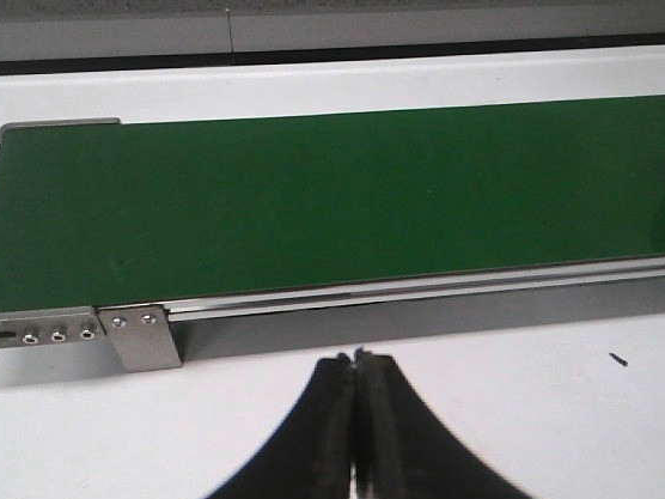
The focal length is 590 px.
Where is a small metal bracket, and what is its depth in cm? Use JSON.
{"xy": [139, 334], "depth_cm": 33.8}
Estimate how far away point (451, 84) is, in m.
0.577
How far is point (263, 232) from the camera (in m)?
0.356
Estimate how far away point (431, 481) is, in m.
0.073
